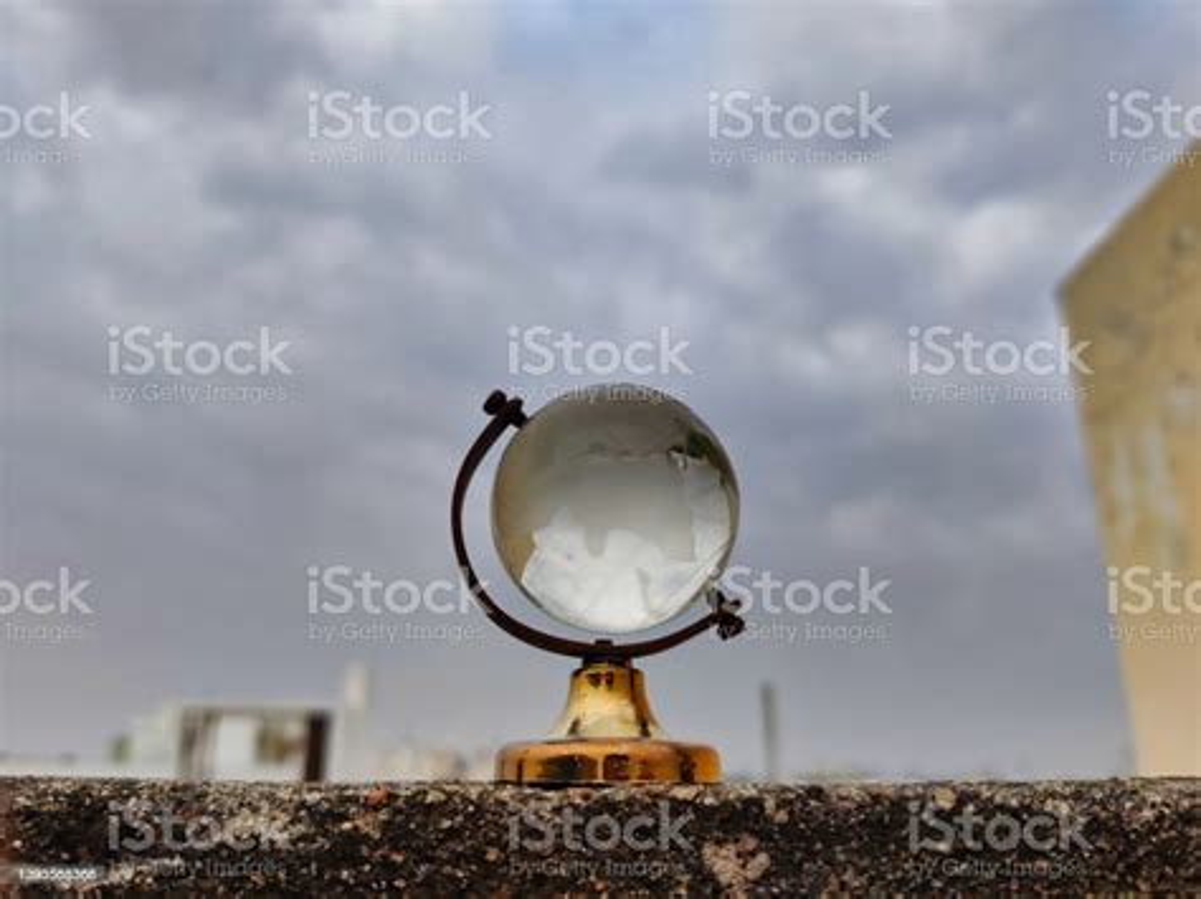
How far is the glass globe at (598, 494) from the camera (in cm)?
52.0
